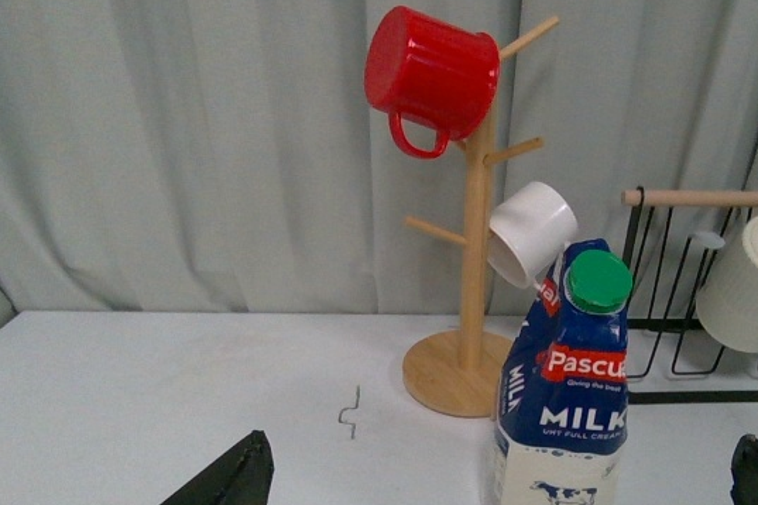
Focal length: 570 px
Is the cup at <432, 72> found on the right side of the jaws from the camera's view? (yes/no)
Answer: No
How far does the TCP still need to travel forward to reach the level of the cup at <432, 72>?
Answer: The forward offset of the cup at <432, 72> from the gripper's fingertips along the tool axis is 12.0 inches.
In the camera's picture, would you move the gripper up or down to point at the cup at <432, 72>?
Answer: To face the cup at <432, 72> head-on, the arm should shift in its camera frame up.
